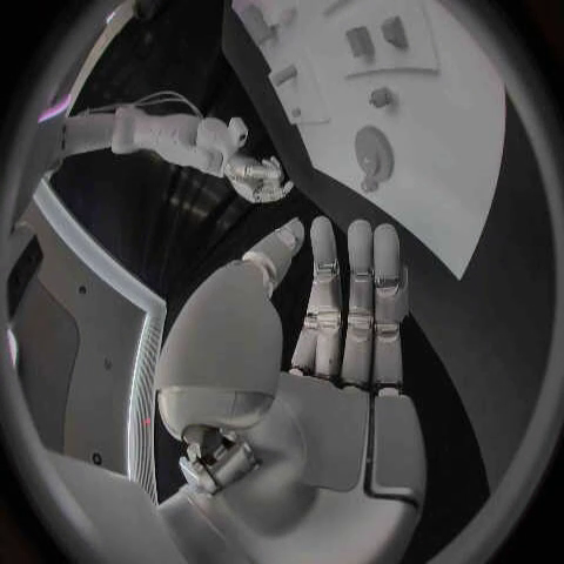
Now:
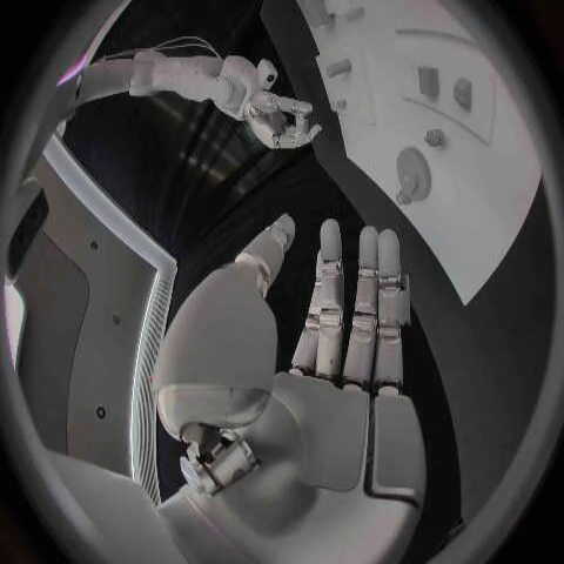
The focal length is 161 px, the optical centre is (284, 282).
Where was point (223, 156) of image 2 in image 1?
[204, 193]
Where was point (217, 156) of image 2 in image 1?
[198, 193]
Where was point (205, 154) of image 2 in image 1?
[186, 193]
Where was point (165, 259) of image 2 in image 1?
[153, 301]
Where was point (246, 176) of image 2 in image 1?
[228, 210]
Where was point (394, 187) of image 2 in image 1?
[357, 177]
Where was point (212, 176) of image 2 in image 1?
[194, 214]
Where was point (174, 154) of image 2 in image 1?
[157, 196]
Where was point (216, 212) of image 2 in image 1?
[201, 249]
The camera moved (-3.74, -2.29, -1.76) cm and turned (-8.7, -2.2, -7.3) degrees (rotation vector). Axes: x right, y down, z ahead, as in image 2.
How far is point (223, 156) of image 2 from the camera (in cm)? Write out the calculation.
Match in image 1: (204, 193)
Lens distortion: too large to triangulate
Depth by eye ≈ 97.0 cm
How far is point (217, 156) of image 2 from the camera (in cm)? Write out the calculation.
Match in image 1: (198, 193)
Lens distortion: too large to triangulate
Depth by eye ≈ 96.9 cm
